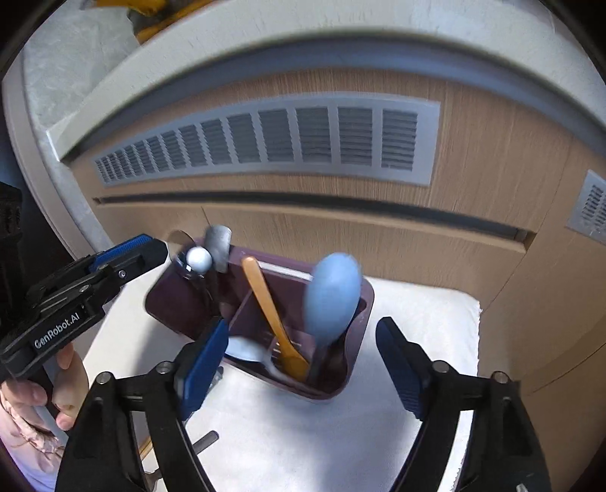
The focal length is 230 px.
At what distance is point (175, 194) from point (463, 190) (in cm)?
37.6

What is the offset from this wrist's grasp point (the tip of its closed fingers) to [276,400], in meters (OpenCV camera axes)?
(-0.026, 0.105, 0.068)

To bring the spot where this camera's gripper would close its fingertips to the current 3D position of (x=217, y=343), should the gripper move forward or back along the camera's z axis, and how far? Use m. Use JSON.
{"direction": "back", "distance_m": 0.034}

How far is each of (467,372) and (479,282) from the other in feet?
0.414

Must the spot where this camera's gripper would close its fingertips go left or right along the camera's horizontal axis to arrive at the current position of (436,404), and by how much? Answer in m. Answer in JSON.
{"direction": "right", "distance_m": 0.042}

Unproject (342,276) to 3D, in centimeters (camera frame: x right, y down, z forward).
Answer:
(2.3, 1.1, 13.1)

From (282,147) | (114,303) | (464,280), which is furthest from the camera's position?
(114,303)

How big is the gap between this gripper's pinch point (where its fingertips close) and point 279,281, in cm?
6.1

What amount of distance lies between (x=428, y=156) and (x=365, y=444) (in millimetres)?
263

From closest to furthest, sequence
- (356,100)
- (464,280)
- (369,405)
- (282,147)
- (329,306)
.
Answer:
(329,306) < (356,100) < (369,405) < (282,147) < (464,280)

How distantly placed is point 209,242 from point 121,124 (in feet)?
0.908

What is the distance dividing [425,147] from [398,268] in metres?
0.157

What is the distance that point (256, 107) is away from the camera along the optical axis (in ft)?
0.615

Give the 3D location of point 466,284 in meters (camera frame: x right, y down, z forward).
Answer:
(0.219, 0.037, 0.254)

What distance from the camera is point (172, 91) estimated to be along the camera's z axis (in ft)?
0.612

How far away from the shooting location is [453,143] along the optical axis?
0.500 feet

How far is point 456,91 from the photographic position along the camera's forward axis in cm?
11.9

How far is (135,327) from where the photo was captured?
0.265 m

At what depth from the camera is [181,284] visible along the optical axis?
21.6 cm

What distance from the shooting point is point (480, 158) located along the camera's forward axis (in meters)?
0.149

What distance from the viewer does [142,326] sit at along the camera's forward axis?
26.5 centimetres

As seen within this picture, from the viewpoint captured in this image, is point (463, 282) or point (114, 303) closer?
point (463, 282)

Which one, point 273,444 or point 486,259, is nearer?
point 273,444

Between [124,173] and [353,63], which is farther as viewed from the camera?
[124,173]

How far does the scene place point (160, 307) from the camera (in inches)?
7.53

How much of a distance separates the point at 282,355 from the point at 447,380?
16.6 cm

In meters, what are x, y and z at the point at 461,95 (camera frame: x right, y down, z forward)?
(0.127, -0.129, 0.119)
